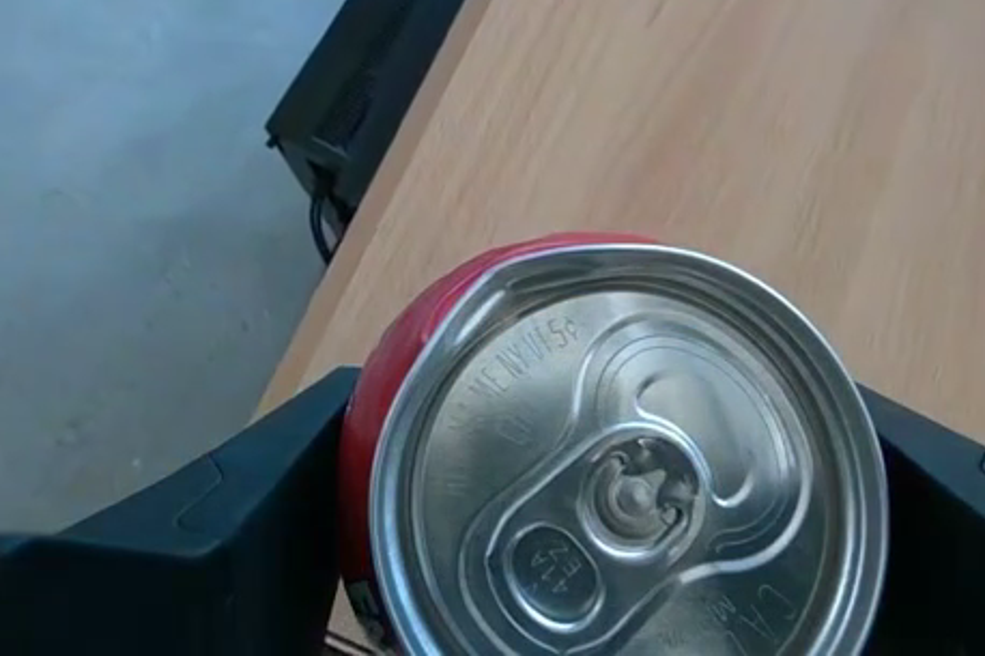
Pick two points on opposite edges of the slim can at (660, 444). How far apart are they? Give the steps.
True size: about 5.8 cm
Endpoints: (343, 444), (876, 444)
Size in pixels = 876 - 343 = 533 px
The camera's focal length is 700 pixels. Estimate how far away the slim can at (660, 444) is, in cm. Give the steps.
Distance = focal length * true size / size in pixels = 700 * 5.8 / 533 = 7.6 cm
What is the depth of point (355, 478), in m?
0.076
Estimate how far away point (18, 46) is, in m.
1.216
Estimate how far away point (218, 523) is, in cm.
6.0
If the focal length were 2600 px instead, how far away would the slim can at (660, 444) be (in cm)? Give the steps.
Distance = focal length * true size / size in pixels = 2600 * 5.8 / 533 = 28.3 cm
